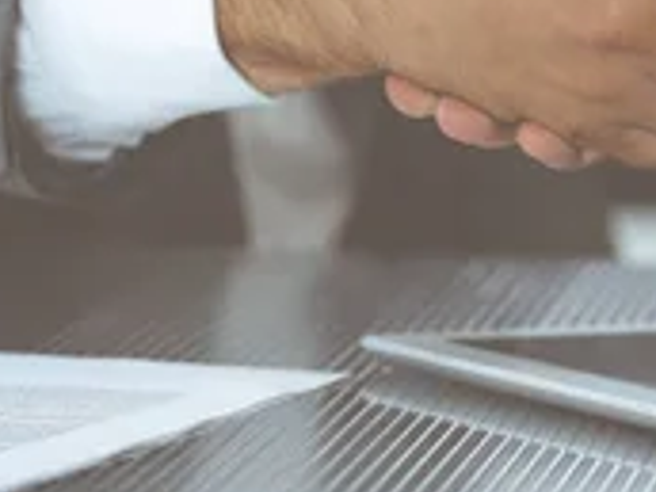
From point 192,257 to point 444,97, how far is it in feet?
0.55

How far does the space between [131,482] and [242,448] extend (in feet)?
0.20

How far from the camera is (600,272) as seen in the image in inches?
51.4

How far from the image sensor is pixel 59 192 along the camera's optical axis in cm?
132

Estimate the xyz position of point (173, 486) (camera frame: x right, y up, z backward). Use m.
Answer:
(-0.05, -0.08, -0.80)

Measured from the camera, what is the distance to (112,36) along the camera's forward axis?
1295 millimetres

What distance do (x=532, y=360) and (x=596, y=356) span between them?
3cm

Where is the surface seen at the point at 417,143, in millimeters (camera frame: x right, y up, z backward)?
(65, 75, -1826)

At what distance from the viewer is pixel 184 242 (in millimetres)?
1674

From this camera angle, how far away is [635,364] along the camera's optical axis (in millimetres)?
931

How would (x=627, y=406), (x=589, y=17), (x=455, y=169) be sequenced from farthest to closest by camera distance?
(x=455, y=169) > (x=589, y=17) > (x=627, y=406)

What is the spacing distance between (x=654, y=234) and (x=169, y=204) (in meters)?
1.36

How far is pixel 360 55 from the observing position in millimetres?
1279

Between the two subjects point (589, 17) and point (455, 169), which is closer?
point (589, 17)

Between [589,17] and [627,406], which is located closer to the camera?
[627,406]

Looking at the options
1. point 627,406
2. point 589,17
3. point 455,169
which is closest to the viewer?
point 627,406

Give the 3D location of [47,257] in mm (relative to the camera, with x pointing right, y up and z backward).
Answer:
(-150, -6, -1372)

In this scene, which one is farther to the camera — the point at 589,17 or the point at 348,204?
the point at 348,204

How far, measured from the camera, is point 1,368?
1.00 m

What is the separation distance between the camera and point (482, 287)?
125 cm

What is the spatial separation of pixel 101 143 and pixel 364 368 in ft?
1.22

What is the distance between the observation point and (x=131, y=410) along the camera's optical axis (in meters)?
0.91

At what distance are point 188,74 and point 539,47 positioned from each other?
21 cm
